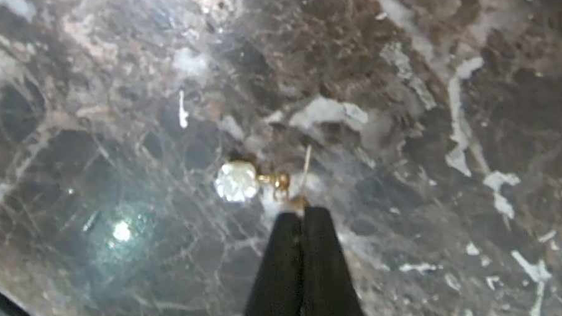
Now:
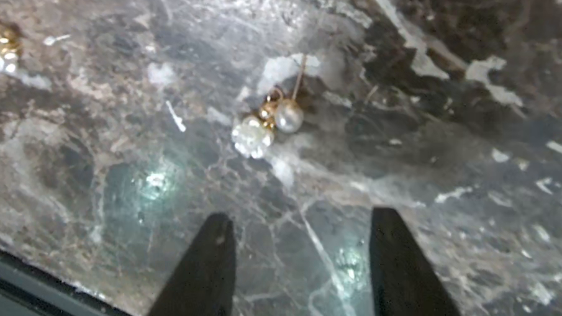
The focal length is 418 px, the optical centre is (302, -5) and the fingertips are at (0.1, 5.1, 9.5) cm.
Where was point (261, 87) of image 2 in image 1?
[296, 119]
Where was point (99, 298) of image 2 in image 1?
out of view
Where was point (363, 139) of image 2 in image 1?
[368, 199]
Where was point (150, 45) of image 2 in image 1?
[196, 30]
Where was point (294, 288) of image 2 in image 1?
[218, 307]
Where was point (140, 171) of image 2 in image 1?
[103, 147]
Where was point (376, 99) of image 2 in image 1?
[399, 170]
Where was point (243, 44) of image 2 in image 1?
[302, 73]
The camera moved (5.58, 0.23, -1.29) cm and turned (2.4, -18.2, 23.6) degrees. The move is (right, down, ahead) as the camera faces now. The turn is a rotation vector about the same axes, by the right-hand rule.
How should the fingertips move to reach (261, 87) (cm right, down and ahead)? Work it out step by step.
In image 1: (296, 119)
Lens distortion: small
Corrected for the turn = (296, 119) rotated by (-2.4, 18.2, -23.6) degrees = (490, 110)
Parallax in x = 490 − 261 = 229 px
Pixels from centre = 490 − 302 = 188 px
Depth = (focal length × move right − pixels from centre × move ahead) ÷ parallax = (418 × 5.58 − 188 × (-1.29)) ÷ 229 = (2332.44 − (-242.52)) ÷ 229 = 2574.96 ÷ 229 = 11.2 cm
Right of the camera ≈ -1.1 cm
Down from the camera ≈ 2.3 cm
Offset = (right, down, depth) − fingertips = (-1.1, 2.3, 11.2) − (0.1, 5.1, 9.5) = (-1.2, -2.8, 1.7) cm
Between the fingers? no
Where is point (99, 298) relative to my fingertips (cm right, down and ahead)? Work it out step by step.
In image 1: out of view, so can't triangulate
Estimated depth ≈ 16.2 cm
Right of the camera ≈ -7.9 cm
Down from the camera ≈ 11.0 cm
Offset = (right, down, depth) − fingertips = (-7.9, 11.0, 16.2) − (0.1, 5.1, 9.5) = (-8.0, 5.9, 6.7) cm
Between the fingers? no
